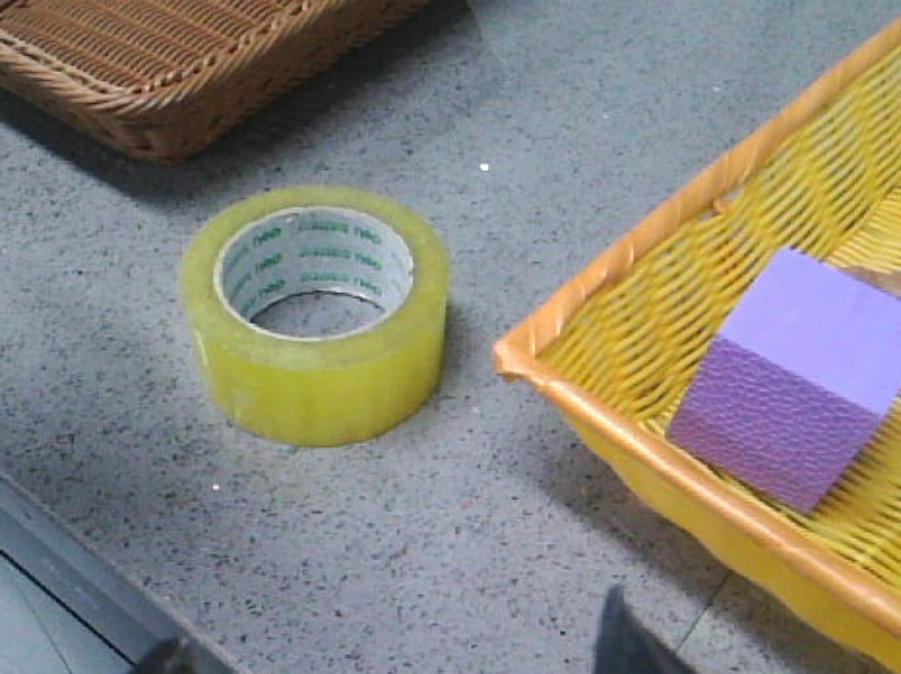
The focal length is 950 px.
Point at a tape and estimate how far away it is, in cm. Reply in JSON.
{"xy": [281, 245], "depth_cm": 42.5}
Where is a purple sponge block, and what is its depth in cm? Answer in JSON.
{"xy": [807, 365], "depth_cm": 32.0}
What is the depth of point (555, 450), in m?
0.393
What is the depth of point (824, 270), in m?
0.348
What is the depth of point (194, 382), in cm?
41.7
